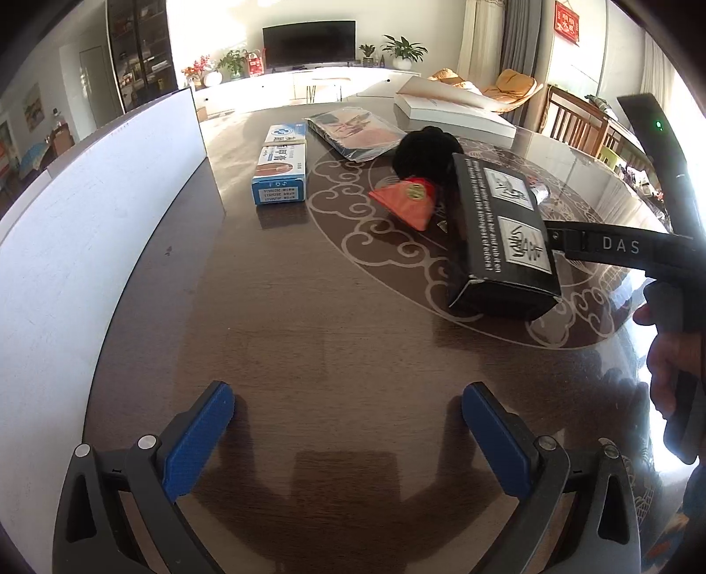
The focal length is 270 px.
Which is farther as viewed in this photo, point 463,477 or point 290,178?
point 290,178

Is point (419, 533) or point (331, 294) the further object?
point (331, 294)

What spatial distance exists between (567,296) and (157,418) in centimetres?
27.8

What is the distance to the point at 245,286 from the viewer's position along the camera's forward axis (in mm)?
158

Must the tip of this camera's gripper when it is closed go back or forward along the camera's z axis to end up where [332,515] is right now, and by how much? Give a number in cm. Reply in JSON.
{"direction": "back", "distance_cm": 4.2}

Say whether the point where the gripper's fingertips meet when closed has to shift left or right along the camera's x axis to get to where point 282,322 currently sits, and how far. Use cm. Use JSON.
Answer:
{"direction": "left", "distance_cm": 3.4}

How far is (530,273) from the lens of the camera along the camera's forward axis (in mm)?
120

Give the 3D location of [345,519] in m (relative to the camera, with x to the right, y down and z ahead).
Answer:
(0.000, 0.089, 0.088)

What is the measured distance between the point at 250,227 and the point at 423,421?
17.5 centimetres

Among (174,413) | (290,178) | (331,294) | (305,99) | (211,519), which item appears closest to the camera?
(211,519)

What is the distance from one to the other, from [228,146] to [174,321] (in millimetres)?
287

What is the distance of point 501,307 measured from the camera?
136mm

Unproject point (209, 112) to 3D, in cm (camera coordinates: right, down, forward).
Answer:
(-140.2, -198.6, 200.2)

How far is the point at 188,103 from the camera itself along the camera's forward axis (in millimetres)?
207

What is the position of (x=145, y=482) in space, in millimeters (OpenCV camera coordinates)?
(-52, 46, 45)

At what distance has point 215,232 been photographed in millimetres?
190

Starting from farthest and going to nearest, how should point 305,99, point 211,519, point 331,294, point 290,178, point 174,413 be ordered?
1. point 305,99
2. point 290,178
3. point 331,294
4. point 174,413
5. point 211,519

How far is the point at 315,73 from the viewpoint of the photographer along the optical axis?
1.810m

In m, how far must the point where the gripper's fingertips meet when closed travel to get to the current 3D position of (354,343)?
0.018

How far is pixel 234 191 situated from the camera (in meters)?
0.225

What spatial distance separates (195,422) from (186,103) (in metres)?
0.323

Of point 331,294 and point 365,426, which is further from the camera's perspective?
point 331,294

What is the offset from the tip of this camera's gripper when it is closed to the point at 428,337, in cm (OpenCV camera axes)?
(4.4, -1.8, 0.8)

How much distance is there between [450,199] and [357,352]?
123 mm

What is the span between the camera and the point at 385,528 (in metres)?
0.085

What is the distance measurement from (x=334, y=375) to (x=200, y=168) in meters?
0.302

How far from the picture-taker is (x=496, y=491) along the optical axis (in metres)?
0.091
